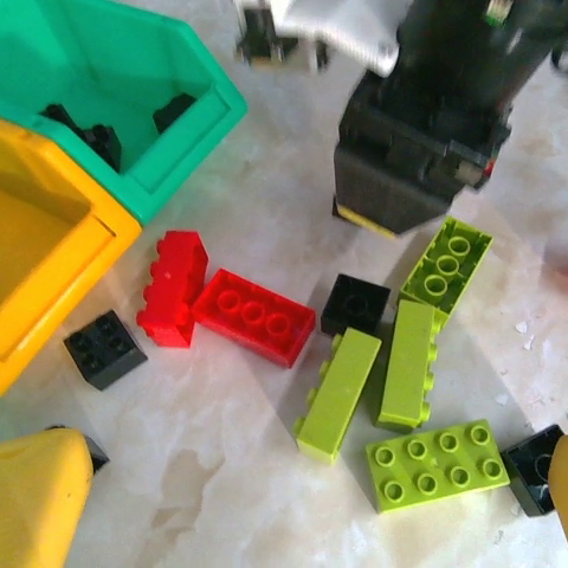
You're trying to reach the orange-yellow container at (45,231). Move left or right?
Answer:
My answer: left.
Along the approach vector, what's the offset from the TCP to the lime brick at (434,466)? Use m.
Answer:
0.093 metres in the pointing direction.
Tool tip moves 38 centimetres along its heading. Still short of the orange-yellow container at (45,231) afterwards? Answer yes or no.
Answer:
no
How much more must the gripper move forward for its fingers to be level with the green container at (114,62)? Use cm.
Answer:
32.1 centimetres.
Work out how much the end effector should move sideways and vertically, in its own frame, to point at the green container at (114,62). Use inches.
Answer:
The sideways and vertical offset from the gripper's axis to the green container at (114,62) is 6.2 inches left and 2.8 inches up.
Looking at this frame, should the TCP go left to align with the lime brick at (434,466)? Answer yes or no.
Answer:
no
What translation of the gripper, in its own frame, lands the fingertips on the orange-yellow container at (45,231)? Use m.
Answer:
Go 0.186 metres left, 0.031 metres down and 0.229 metres forward.
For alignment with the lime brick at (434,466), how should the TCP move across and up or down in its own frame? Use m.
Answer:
In the tool frame, pointing the fingers straight at the lime brick at (434,466) calls for a shift of 0.056 metres right and 0.103 metres down.
